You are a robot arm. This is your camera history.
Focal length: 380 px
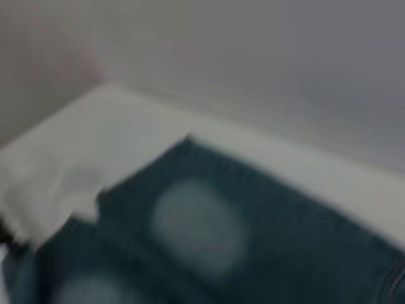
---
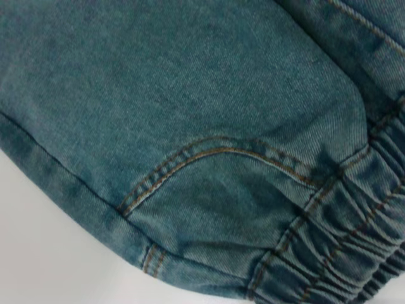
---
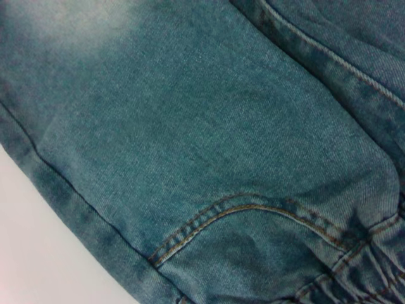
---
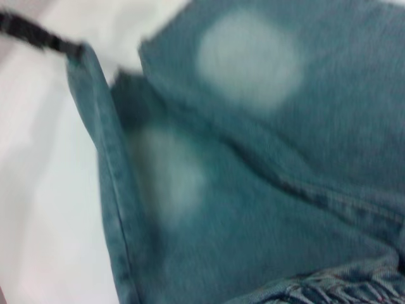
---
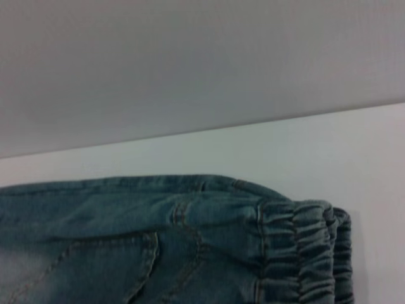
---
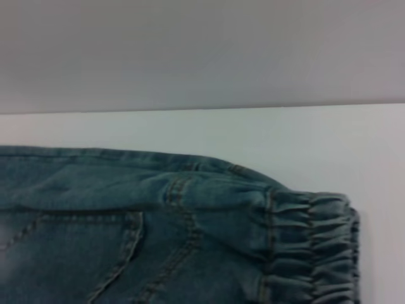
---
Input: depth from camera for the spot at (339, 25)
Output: 27.9 centimetres
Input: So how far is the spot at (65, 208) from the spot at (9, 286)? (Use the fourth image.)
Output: 10.5 centimetres
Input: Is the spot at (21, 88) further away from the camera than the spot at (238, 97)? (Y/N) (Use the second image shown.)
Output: Y
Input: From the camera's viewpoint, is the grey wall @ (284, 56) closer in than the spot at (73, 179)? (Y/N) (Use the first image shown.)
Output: Y
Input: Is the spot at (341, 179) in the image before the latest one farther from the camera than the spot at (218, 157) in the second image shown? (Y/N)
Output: Y
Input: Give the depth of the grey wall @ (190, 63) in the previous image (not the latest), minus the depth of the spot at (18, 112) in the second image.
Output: 9.1 centimetres
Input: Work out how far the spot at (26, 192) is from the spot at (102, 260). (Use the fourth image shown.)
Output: 18.9 centimetres
